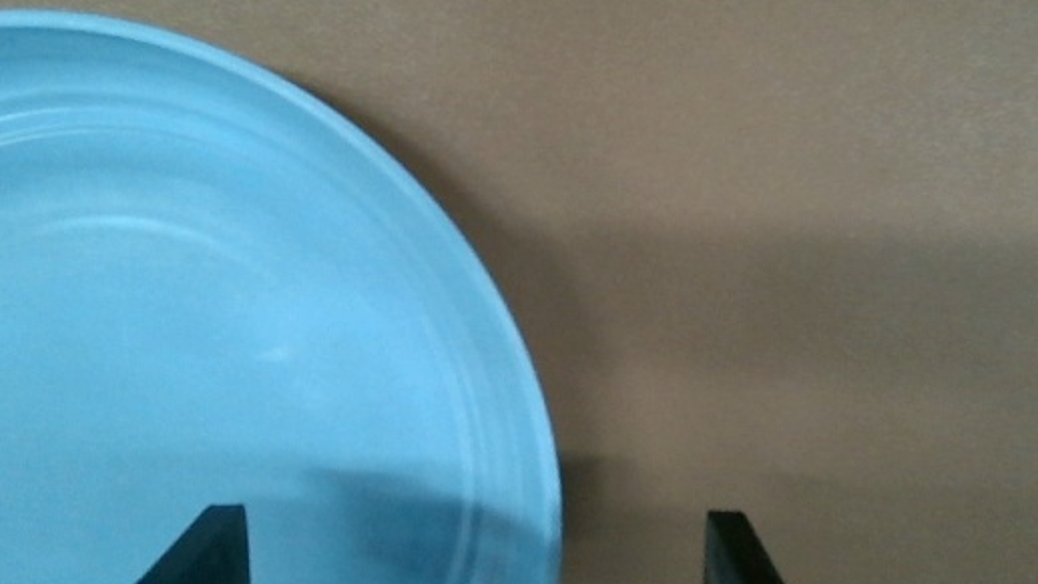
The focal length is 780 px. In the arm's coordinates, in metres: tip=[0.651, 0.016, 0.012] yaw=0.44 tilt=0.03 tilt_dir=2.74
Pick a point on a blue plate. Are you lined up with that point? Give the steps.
Blue plate: pixel (175, 298)
Going straight down, the gripper lands at: (483, 528)
Gap right in the picture: about -0.066 m
Gap up in the picture: about 0.049 m
Picture right, in the arm's axes = (cos(yaw), sin(yaw)) = (cos(0.44), sin(0.44)) = (0.905, 0.426)
Picture up, in the arm's axes = (-sin(yaw), cos(yaw)) = (-0.426, 0.905)
Move = gap right * picture right + gap up * picture up = -0.066 * (0.905, 0.426) + 0.049 * (-0.426, 0.905) = (-0.081, 0.016) m
New position = tip + move = (0.651, 0.016) + (-0.081, 0.016) = (0.570, 0.032) m
Distance to move = sqrt((-0.081)^2 + 0.016^2) = 0.083 m
Lined up (within 0.02 m)? 0.083 >= 0.02, so no
